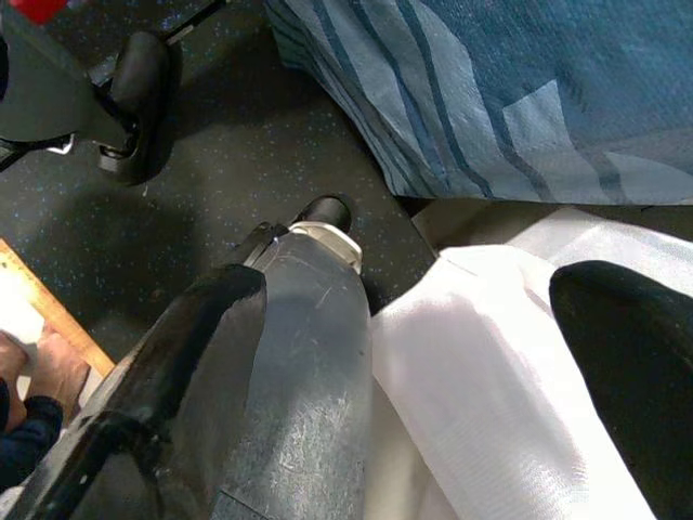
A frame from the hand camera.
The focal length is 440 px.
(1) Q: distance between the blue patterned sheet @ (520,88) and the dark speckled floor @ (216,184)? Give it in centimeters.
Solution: 48.8
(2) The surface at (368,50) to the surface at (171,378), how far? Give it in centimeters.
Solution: 28.6
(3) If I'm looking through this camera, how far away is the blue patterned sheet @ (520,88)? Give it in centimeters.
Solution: 20.6
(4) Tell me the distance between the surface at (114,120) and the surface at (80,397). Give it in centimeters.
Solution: 50.2
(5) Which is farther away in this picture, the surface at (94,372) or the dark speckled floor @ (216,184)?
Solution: surface at (94,372)
